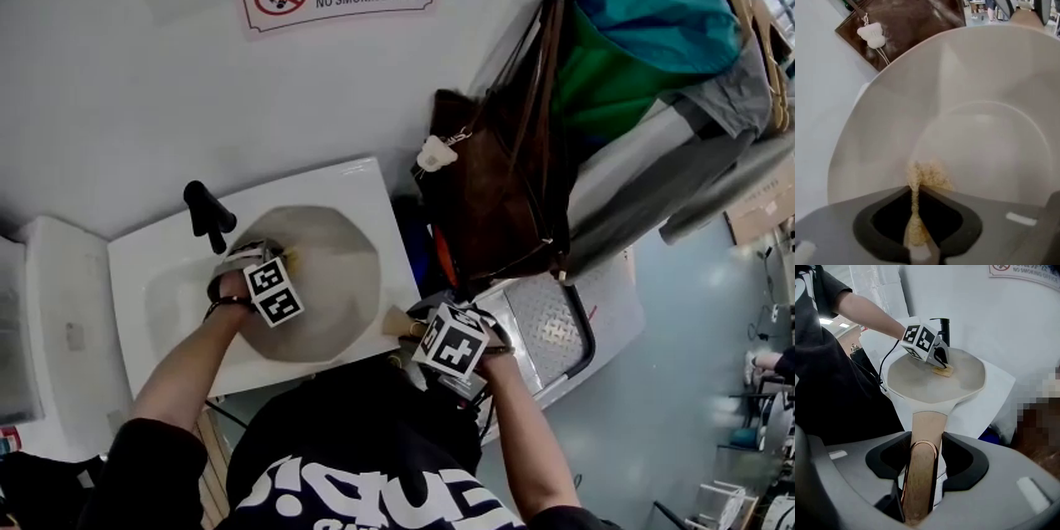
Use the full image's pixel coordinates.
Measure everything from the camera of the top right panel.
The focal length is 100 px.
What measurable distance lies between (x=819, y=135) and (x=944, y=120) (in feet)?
0.792

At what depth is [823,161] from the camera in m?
0.135

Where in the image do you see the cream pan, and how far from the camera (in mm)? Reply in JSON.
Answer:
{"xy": [997, 141], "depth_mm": 128}

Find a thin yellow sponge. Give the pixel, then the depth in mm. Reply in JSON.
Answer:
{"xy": [926, 175], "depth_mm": 118}

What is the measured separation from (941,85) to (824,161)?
264 millimetres

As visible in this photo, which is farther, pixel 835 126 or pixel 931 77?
pixel 835 126

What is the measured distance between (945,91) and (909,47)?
0.239m

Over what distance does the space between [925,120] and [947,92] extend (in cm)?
5.6

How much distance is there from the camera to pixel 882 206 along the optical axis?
5.6 cm

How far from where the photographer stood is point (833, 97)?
17.1cm

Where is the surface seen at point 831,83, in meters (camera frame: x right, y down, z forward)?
(-0.221, -0.125, 0.165)

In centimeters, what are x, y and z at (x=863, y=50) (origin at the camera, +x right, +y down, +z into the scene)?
(-19.6, -27.7, 24.4)

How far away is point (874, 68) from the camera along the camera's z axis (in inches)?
12.33

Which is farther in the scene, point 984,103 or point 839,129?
point 839,129

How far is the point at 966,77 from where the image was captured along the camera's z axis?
14.5 cm

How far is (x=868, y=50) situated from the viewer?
0.819 feet

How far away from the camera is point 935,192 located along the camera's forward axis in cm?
8.9

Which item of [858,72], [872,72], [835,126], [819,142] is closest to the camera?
[819,142]

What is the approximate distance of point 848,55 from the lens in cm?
20.8
